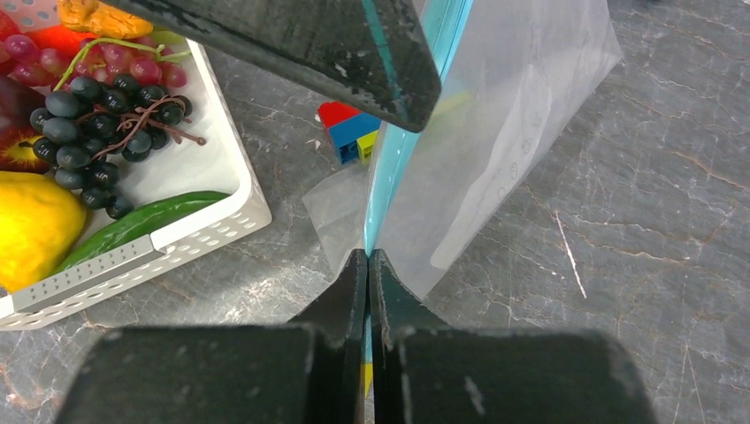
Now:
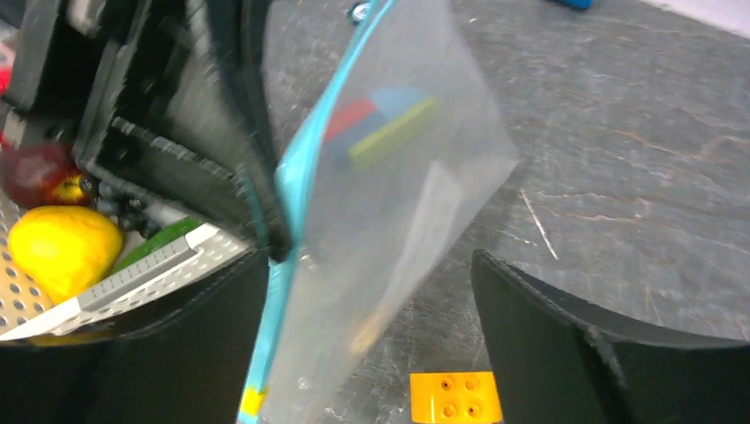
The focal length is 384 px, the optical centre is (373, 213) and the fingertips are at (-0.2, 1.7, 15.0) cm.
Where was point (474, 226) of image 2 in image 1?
[494, 246]
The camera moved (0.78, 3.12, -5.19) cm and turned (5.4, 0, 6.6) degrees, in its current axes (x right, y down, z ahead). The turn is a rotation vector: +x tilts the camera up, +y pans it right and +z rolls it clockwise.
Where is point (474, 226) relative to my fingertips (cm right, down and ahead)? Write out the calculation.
Same point in image 1: (494, 246)
Lens distortion: small
Without the rotation = (494, 246) rotated by (-5.4, 0, -6.6) degrees = (500, 268)
Parallax in y = 268 - 226 = 42 px
Pixels from centre = 268 - 213 = 55 px
Depth = (focal length * move down - pixels from centre * move ahead) / parallax = (384 * 3.12 - 55 * (-5.19)) / 42 = (1198.08 - (-285.45)) / 42 = 1483.53 / 42 = 35.3 cm
Right of the camera = (x - centre x) * depth / focal length = (474 - 373) * 35.3 / 384 = 9.3 cm
Down from the camera = (y - centre y) * depth / focal length = (226 - 213) * 35.3 / 384 = 1.2 cm
Offset = (right, down, depth) - fingertips = (9.3, 1.2, 35.3) - (-0.2, 1.7, 15.0) = (9.5, -0.5, 20.3) cm
Between the fingers? no
